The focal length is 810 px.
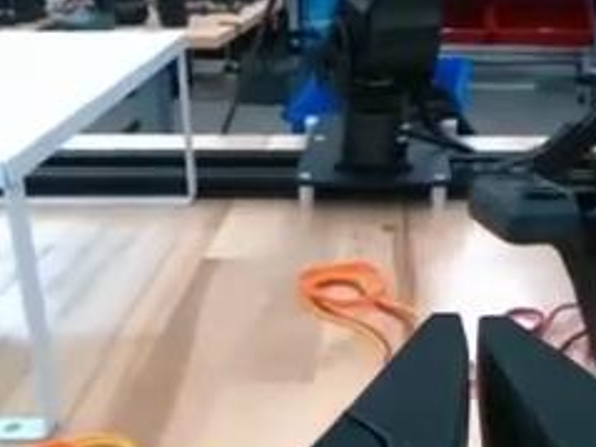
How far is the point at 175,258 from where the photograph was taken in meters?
0.578

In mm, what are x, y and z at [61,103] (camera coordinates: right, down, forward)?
(-119, -61, 430)

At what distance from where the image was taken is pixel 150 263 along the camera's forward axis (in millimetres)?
576

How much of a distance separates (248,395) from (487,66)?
12.069 ft

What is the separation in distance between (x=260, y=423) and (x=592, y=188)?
0.639ft

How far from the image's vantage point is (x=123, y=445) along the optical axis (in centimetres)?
38.3

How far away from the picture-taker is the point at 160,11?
6.460 feet

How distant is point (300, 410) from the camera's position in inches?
15.90

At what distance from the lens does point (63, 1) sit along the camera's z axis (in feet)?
7.065

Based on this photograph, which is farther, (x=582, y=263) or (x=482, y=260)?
(x=482, y=260)

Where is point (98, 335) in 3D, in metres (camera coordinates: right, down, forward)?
(-0.113, 0.065, 0.487)

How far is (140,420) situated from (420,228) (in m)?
0.280

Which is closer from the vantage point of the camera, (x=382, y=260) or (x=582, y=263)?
(x=582, y=263)

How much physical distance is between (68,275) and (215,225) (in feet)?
0.392

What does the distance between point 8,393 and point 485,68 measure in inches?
145.34

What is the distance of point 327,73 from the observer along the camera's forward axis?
2.158ft

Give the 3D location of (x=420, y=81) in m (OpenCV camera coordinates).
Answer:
(0.099, -0.114, 0.640)

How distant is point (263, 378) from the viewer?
0.433 metres

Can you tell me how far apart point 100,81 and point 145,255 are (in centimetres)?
15.2

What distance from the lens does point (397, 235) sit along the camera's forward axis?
59.6cm

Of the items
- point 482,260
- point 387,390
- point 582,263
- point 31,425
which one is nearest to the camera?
point 387,390

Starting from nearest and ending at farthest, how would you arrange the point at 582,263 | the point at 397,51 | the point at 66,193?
the point at 582,263
the point at 397,51
the point at 66,193
